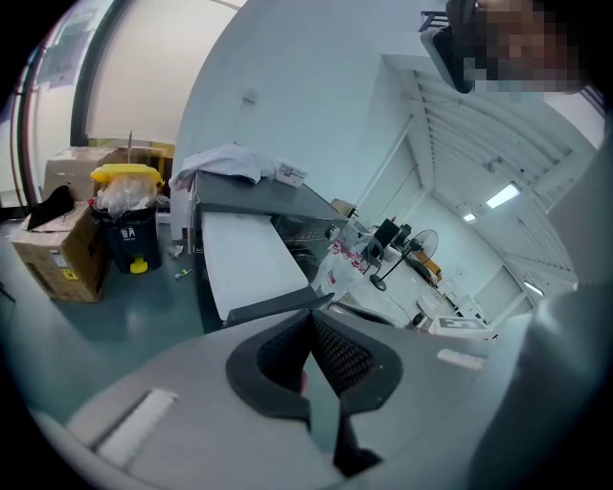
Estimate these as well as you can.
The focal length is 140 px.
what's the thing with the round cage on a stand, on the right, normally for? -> Blowing air to cool people.
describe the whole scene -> It's an indoor workspace with white walls, a greenish floor and a white ribbed ceiling with bright lights. A dark unit with white cloth on top stands in the middle, with a black bin with a yellow lid and cardboard boxes to its left. To the right is a cluttered surface with a fan and plastic bags, and the gripper fills the bottom of the view.
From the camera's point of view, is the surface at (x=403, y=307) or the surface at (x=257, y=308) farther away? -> The surface at (x=403, y=307)
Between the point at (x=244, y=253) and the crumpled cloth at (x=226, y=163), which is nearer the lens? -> The point at (x=244, y=253)
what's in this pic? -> A fisheye view over a gripper in a white-walled workspace, with a dark cabinet-like unit, a trash bin, cardboard boxes and a cluttered work surface.
